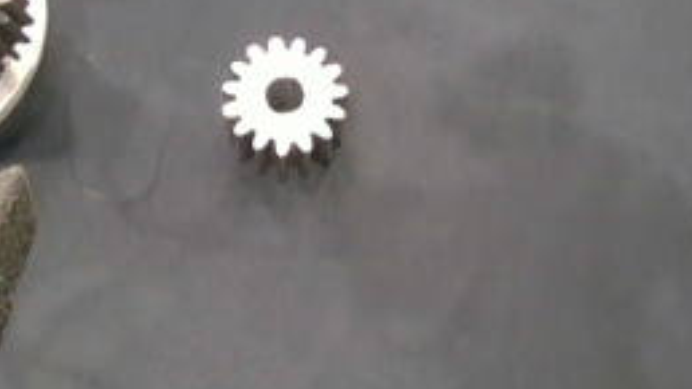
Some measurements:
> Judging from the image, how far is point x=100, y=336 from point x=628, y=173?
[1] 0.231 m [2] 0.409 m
[1] 0.231 m
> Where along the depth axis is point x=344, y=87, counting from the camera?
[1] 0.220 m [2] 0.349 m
[2] 0.349 m
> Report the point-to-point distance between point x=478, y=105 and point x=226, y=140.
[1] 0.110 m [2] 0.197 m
[1] 0.110 m
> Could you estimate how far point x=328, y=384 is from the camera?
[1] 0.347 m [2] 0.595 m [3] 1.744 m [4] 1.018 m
[1] 0.347 m
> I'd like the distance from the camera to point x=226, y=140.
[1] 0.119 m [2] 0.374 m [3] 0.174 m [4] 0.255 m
[2] 0.374 m
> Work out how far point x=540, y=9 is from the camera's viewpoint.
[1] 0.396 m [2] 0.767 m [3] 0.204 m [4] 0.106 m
[1] 0.396 m
